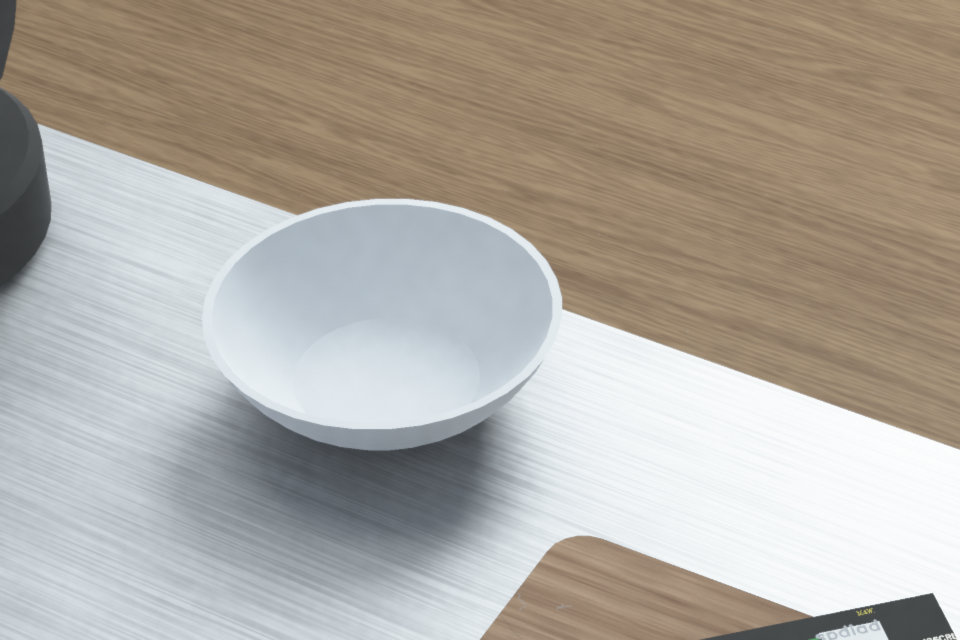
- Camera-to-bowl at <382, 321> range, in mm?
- 947 millimeters
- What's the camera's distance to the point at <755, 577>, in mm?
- 858 millimeters
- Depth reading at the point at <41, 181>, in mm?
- 978 millimeters
